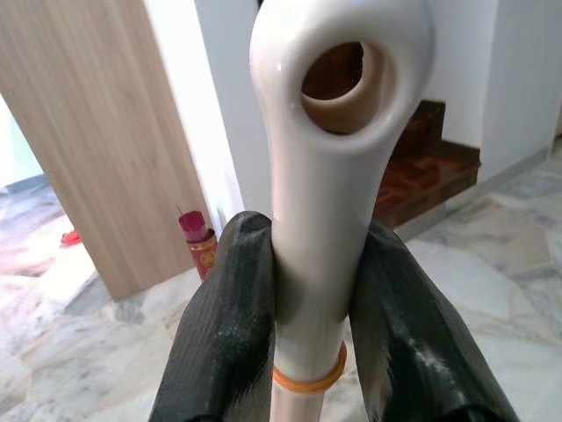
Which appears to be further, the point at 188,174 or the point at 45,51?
the point at 188,174

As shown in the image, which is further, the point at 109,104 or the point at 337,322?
the point at 109,104

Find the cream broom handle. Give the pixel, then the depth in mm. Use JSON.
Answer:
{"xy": [320, 176], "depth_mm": 62}

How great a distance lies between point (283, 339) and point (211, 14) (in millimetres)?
778

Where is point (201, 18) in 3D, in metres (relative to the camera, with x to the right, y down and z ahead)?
(-0.170, -0.388, 0.717)

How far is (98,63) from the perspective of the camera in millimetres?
991

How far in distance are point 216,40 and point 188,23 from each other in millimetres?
79

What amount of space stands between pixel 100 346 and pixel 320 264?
1283 millimetres

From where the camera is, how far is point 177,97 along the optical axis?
3.495 feet

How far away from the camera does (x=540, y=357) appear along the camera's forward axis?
2.790 ft

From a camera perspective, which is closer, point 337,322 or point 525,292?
point 337,322

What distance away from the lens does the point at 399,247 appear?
77 millimetres

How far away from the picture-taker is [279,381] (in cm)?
10.5

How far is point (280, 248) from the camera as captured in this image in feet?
0.246

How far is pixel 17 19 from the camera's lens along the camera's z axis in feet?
2.903

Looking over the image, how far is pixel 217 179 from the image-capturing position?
1028 mm

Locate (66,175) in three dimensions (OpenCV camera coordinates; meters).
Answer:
(-0.662, -0.104, 1.069)

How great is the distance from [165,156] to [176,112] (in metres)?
0.151
